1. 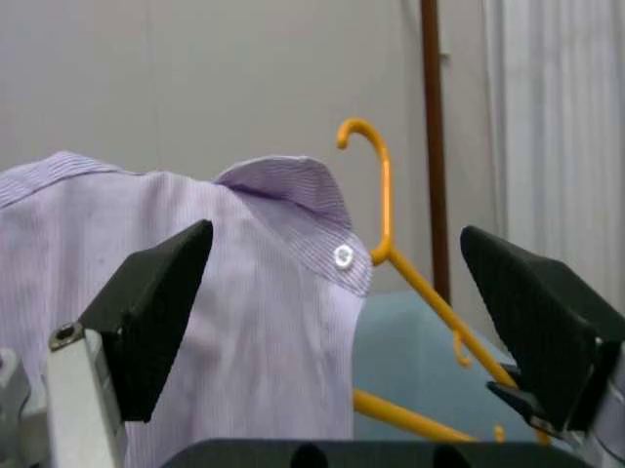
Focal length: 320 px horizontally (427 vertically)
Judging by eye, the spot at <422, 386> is 77cm from the camera.
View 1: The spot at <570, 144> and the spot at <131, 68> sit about 118cm from each other.
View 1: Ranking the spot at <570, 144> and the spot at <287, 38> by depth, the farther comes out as the spot at <570, 144>.
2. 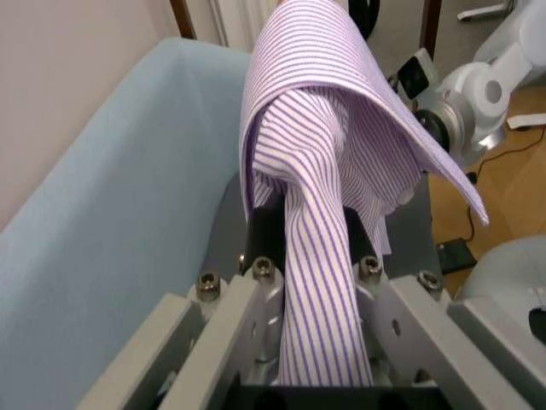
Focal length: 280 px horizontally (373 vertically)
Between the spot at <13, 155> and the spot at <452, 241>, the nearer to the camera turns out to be the spot at <13, 155>.
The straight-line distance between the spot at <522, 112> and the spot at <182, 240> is 163cm.
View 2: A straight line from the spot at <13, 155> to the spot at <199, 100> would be 44cm long.
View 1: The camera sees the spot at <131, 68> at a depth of 60cm.
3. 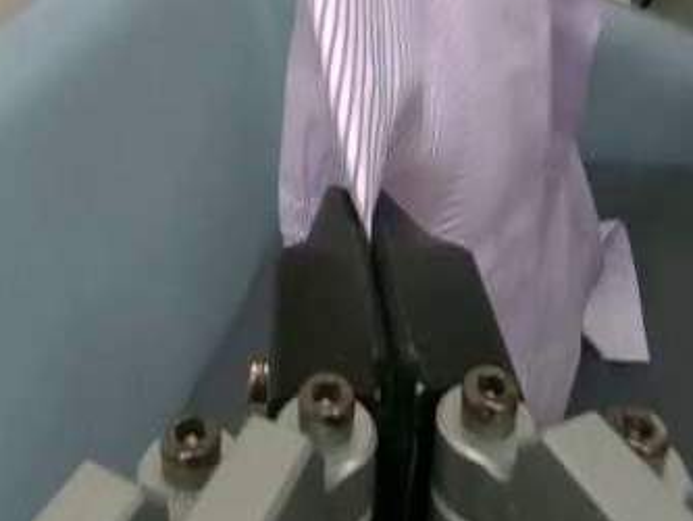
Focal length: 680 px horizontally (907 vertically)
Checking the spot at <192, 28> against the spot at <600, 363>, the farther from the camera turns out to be the spot at <192, 28>.
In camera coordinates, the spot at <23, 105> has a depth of 64cm.
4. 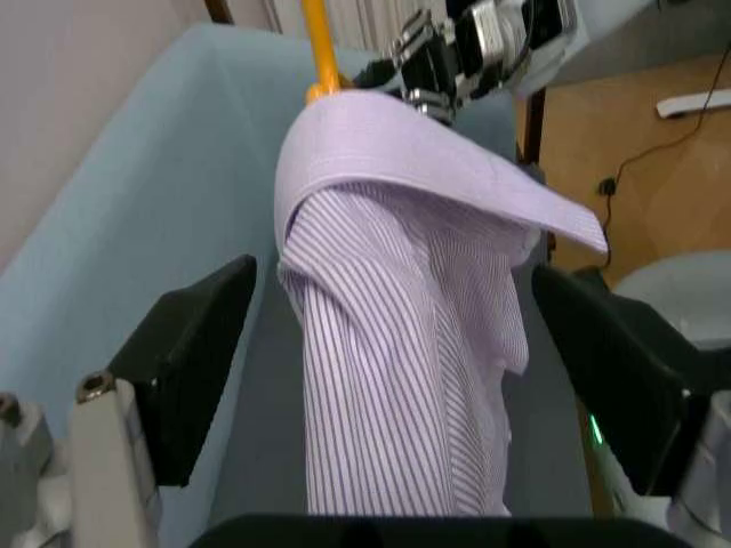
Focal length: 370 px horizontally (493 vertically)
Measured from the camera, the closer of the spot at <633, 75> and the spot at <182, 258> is the spot at <182, 258>.
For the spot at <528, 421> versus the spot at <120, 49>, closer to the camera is the spot at <528, 421>.
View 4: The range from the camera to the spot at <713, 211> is 112cm.
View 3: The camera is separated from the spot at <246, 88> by 94cm.
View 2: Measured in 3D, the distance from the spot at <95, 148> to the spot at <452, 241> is 116cm.
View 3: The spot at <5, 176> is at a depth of 61cm.
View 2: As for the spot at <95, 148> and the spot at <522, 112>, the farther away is the spot at <522, 112>.
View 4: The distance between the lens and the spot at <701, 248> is 107cm.
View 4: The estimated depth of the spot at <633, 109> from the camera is 136cm.
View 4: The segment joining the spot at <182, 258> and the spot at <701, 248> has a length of 138cm.
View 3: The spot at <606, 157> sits 90cm from the camera.
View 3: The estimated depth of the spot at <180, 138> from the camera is 83cm.
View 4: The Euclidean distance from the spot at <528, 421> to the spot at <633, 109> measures 126cm.
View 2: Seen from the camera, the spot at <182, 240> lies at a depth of 74cm.
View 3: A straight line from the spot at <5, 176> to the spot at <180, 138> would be 25cm long.
